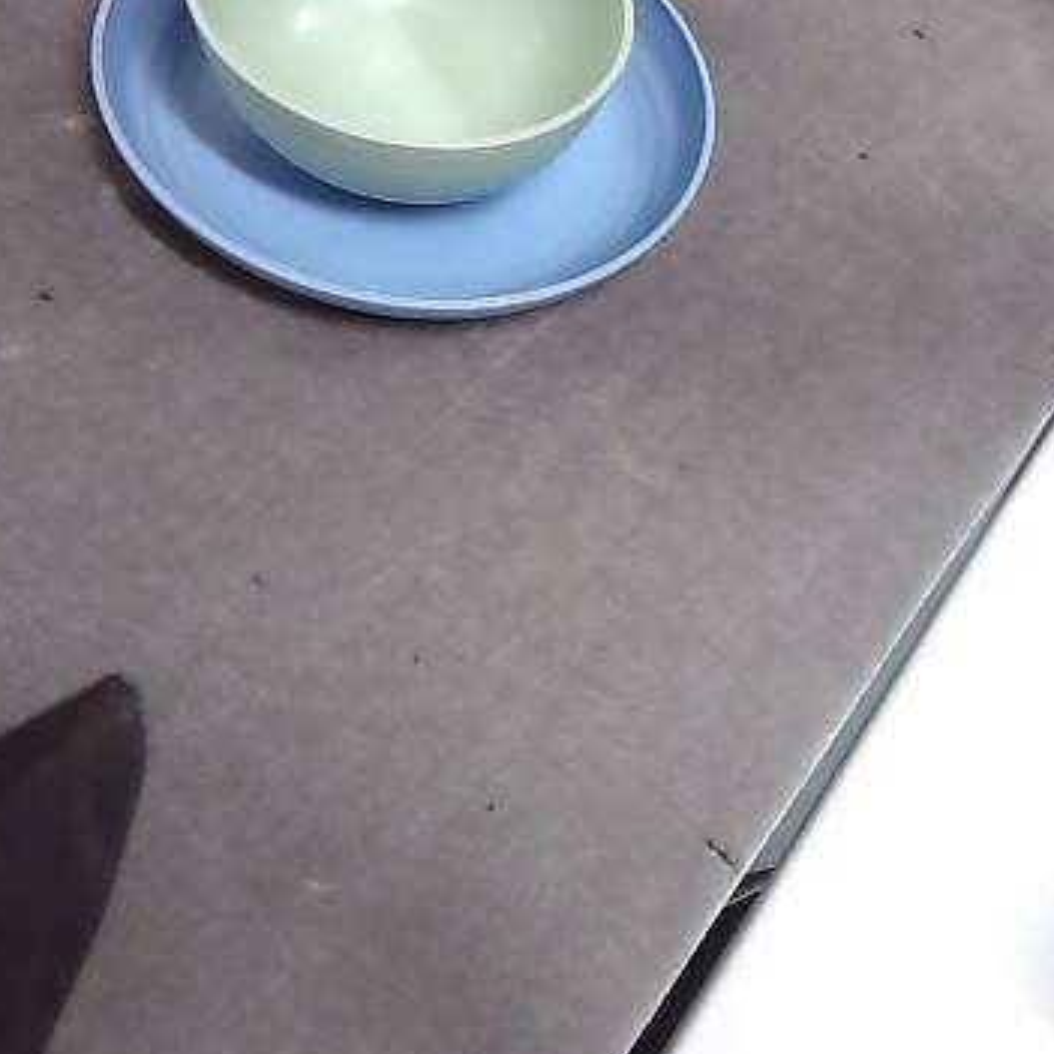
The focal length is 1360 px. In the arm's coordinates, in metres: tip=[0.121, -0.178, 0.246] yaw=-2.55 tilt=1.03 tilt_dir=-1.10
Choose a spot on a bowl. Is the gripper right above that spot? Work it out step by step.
Bowl: at (406, 4)
Going straight down, the gripper lands: below the picture
Error right in the picture: about -0.051 m
Error up in the picture: about 0.346 m
Picture right, in the arm's axes = (cos(yaw), sin(yaw)) = (cos(-2.55), sin(-2.55)) = (-0.830, -0.558)
Picture up, in the arm's axes = (-sin(yaw), cos(yaw)) = (0.558, -0.830)
Move = error right * picture right + error up * picture up = -0.051 * (-0.830, -0.558) + 0.346 * (0.558, -0.830) = (0.235, -0.259) m
Goal = tip + move = (0.121, -0.178) + (0.235, -0.259) = (0.356, -0.437) m
Distance to move = sqrt(0.235^2 + (-0.259)^2) = 0.350 m
Lined up (within 0.02 m)? 0.350 >= 0.02, so no
